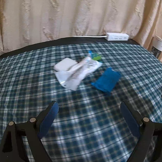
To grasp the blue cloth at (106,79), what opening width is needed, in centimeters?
4.6 cm.
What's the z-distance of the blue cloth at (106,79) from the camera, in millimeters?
228 mm.
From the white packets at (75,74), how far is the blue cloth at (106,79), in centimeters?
8.1 cm.
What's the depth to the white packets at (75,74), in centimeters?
21.0 cm.
